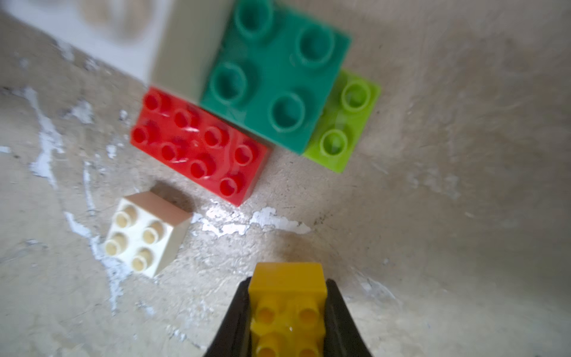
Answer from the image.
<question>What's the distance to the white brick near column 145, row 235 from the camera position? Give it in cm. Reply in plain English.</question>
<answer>About 10.4 centimeters.</answer>
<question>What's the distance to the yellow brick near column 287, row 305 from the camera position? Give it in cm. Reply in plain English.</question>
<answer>About 7.9 centimeters.</answer>
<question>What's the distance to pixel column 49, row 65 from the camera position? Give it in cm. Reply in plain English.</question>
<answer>About 12.1 centimeters.</answer>
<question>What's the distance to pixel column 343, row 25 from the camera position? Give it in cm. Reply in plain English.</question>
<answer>About 10.4 centimeters.</answer>
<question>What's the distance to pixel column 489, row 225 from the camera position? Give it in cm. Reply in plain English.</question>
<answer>About 10.8 centimeters.</answer>
